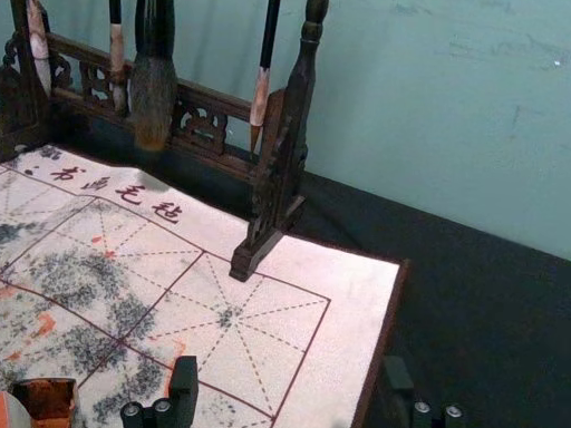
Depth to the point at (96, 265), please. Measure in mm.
Approximately 292 mm.
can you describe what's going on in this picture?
a dark carved wooden rack with brushes hanging from it stands on a pale calligraphy mat with gridlines, red characters and ink stains. the mat lies on a black surface against a blue-green wall. parts of a dark gripper show along the bottom edge.
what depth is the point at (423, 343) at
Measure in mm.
Approximately 288 mm.
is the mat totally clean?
no, it's stained with black and orange marks.
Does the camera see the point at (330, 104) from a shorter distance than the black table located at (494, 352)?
No.
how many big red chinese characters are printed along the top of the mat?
there are four of them.
